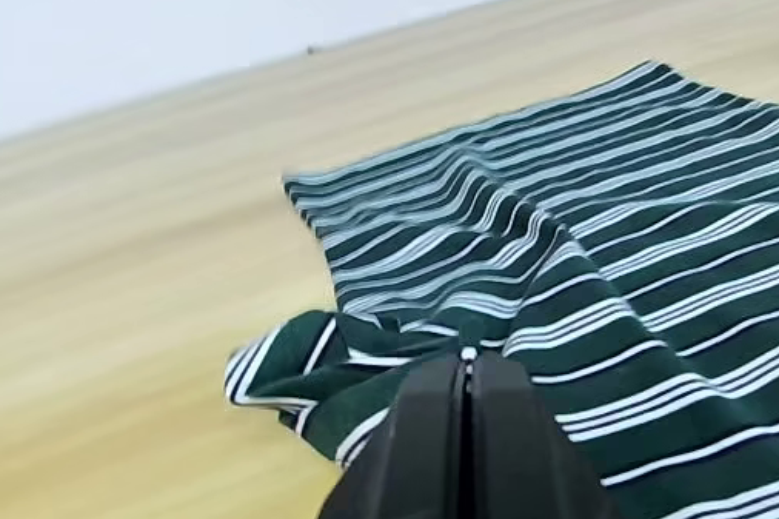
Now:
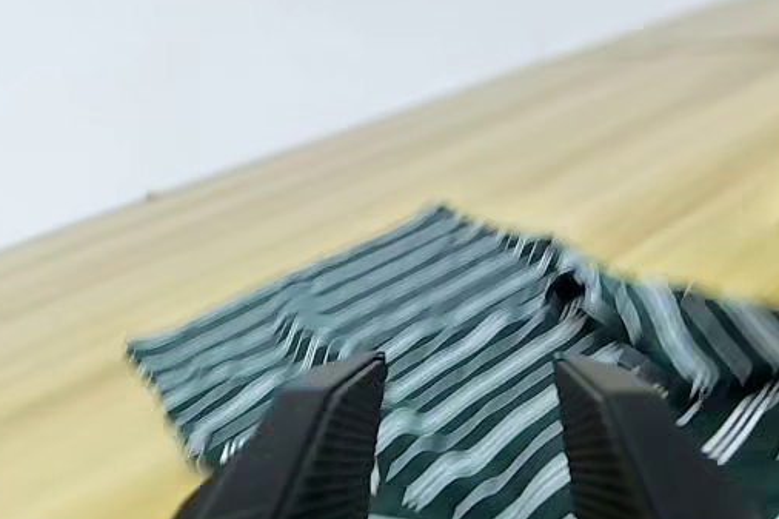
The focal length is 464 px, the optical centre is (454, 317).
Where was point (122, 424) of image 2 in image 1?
[277, 256]
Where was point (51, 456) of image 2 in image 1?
[206, 275]
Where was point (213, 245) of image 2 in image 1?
[374, 95]
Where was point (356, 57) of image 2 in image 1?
out of view
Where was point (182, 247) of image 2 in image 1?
[342, 95]
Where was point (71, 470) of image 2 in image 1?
[225, 292]
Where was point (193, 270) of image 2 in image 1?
[352, 117]
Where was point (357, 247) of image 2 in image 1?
[542, 106]
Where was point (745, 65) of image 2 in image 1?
out of view
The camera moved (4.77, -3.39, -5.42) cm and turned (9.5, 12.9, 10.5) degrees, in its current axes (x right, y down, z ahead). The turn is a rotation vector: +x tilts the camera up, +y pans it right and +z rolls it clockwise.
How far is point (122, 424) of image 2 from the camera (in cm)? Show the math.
In image 1: (277, 256)
Lens distortion: small
Corrected for the turn = (277, 256) rotated by (-9.5, -12.9, -10.5) degrees = (142, 378)
Parallax in y = 378 − 424 = -46 px
Pixels from centre = 378 − 317 = 61 px
Depth = (focal length × move down − pixels from centre × move ahead) ÷ parallax = (464 × (-3.39) − 61 × (-5.42)) ÷ (-46) = (-1572.96 − (-330.62)) ÷ (-46) = -1242.34 ÷ (-46) = 27.0 cm
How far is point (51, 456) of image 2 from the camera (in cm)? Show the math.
In image 1: (206, 275)
Lens distortion: small
Corrected for the turn = (206, 275) rotated by (-9.5, -12.9, -10.5) degrees = (51, 416)
Parallax in y = 416 − 456 = -40 px
Pixels from centre = 416 − 317 = 99 px
Depth = (focal length × move down − pixels from centre × move ahead) ÷ parallax = (464 × (-3.39) − 99 × (-5.42)) ÷ (-40) = (-1572.96 − (-536.58)) ÷ (-40) = -1036.38 ÷ (-40) = 25.9 cm
